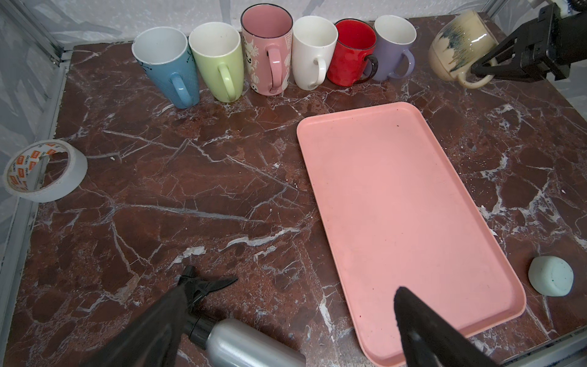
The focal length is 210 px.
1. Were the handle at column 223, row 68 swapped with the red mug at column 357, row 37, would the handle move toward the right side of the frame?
yes
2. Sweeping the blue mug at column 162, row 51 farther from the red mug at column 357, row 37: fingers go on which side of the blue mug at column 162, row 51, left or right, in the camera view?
right
